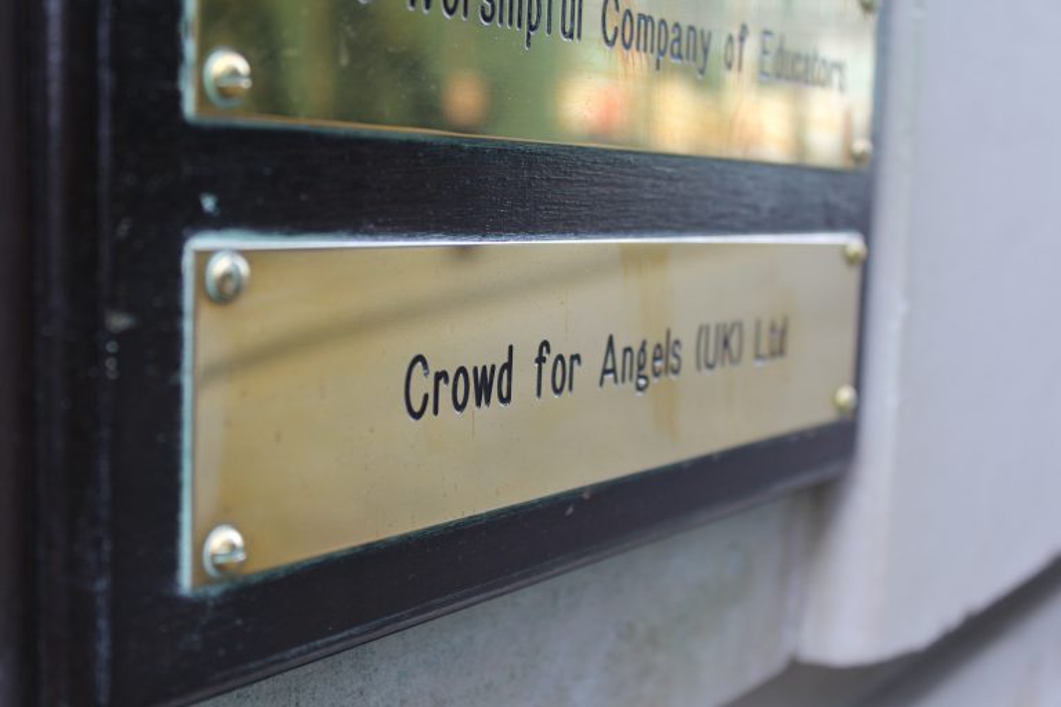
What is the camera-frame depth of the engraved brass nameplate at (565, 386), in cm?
44.2
